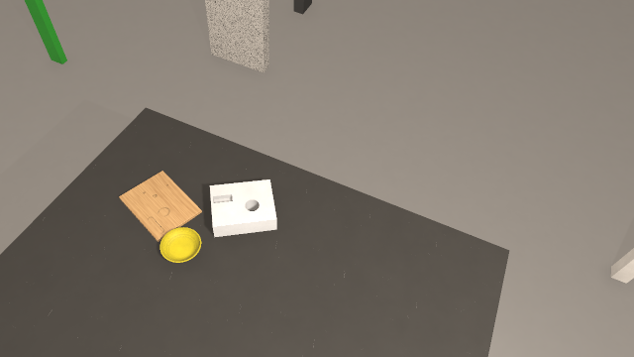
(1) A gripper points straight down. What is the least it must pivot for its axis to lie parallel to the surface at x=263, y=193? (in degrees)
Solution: 90
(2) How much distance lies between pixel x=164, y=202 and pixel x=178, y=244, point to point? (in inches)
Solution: 5
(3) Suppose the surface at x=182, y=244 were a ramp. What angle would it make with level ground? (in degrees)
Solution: 0
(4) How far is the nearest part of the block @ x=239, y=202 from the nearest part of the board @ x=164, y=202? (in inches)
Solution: 1
